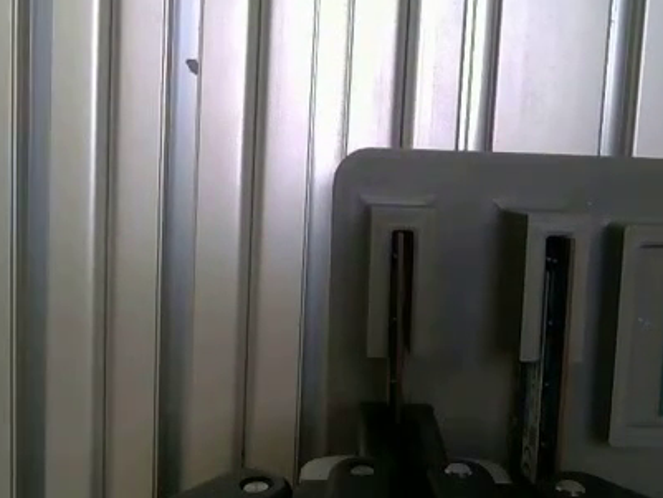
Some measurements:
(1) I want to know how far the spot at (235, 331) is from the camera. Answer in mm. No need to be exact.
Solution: 181 millimetres.
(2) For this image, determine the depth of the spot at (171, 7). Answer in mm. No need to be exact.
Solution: Close to 173 millimetres.
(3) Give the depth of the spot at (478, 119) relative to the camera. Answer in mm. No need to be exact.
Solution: 175 millimetres, roughly.
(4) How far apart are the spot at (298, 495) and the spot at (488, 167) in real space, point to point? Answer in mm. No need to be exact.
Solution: 96 millimetres
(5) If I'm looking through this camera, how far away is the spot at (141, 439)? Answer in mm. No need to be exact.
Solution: Close to 184 millimetres.
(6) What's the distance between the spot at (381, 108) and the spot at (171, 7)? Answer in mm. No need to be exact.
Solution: Estimated: 62 millimetres.
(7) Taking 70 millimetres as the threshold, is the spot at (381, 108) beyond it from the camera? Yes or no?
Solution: Yes
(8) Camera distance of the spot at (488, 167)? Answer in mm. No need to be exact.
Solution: Approximately 169 millimetres.
